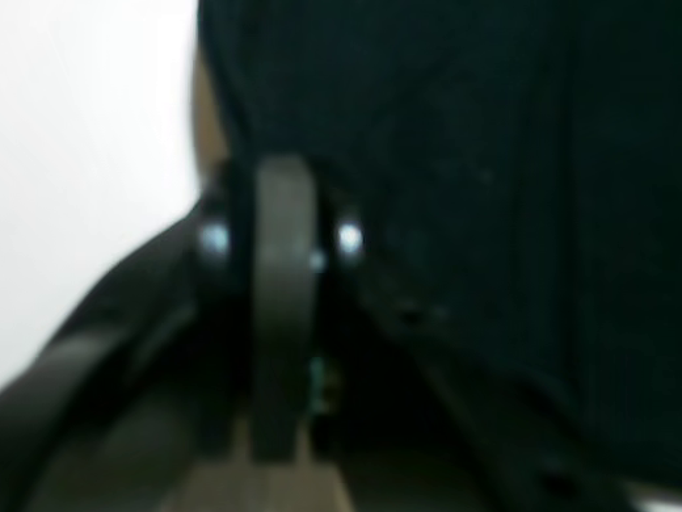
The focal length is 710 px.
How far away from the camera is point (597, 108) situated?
0.160 meters

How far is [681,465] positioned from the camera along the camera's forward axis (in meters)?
0.150

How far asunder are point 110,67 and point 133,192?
0.027 metres

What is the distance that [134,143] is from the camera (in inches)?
5.46

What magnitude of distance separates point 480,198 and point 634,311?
3.9 centimetres

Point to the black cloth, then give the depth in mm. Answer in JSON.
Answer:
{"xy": [652, 99], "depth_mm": 163}

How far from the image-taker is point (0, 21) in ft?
0.455

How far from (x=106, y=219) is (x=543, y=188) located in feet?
0.294

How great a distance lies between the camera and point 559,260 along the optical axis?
0.152 meters

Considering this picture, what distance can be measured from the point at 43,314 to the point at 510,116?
4.06 inches

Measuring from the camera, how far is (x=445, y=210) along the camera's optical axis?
14.8 cm

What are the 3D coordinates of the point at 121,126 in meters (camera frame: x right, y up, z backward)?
(-0.044, 0.026, -0.139)

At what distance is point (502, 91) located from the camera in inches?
6.14

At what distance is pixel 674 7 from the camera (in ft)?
0.550

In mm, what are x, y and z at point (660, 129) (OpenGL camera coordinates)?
(68, 27, -162)
